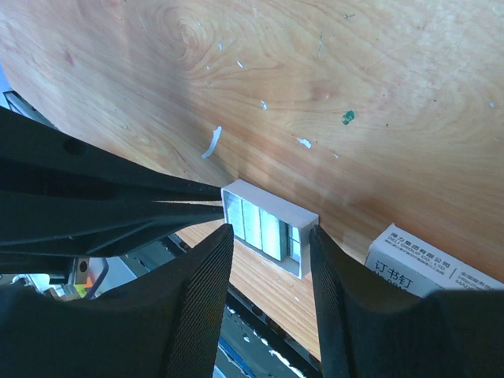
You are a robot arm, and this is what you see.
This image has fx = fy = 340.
the small white box seen at (x=272, y=224) distance along gripper axis ... 0.007 metres
